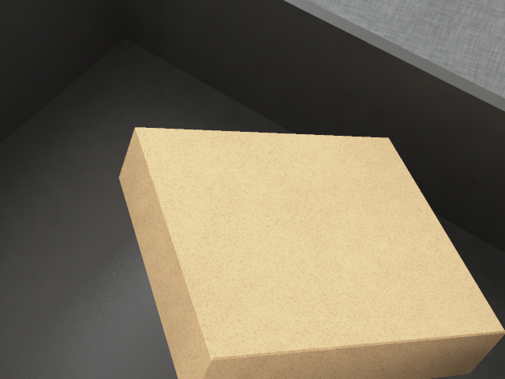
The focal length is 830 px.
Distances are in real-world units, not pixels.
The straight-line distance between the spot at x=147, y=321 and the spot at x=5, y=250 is 11 cm.
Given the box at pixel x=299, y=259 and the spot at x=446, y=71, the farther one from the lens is the spot at x=446, y=71.
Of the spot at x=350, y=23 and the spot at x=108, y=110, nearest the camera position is the spot at x=350, y=23.
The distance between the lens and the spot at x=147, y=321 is 51 cm.
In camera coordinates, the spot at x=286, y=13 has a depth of 52 cm.
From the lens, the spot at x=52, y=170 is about 58 cm away.
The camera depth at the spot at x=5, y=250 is 54 cm.
